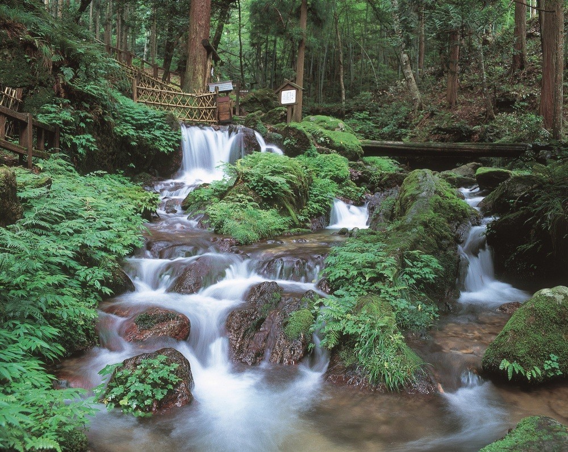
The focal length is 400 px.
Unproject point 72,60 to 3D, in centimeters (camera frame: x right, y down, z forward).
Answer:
(-541, -424, 1031)

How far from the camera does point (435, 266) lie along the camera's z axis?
6.54m

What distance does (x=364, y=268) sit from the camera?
6211 millimetres

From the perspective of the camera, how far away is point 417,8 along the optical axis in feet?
51.9

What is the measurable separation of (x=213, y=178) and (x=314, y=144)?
4633 mm

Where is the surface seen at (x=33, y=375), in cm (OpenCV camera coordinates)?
(-222, 132, 356)

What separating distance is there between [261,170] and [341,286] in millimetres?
5603

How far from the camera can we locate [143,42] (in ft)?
140

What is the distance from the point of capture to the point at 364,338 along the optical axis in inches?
195

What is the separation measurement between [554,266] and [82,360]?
7.93m

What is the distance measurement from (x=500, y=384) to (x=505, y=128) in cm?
1413

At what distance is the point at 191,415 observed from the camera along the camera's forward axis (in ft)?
13.8

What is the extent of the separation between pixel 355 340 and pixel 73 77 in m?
9.69

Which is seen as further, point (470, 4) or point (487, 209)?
point (470, 4)

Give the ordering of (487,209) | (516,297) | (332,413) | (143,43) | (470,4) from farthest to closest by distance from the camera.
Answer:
(143,43), (470,4), (487,209), (516,297), (332,413)

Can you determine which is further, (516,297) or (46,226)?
(516,297)

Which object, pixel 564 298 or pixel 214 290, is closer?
pixel 564 298

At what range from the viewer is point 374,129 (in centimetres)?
2288

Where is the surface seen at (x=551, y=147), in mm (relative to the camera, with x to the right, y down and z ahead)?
(8628, -2525, 12953)

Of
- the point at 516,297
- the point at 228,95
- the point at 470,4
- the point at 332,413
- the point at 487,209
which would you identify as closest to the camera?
the point at 332,413

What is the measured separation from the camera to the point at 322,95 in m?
30.6

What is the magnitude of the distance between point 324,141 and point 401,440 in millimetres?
13676

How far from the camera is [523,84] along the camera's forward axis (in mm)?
19297
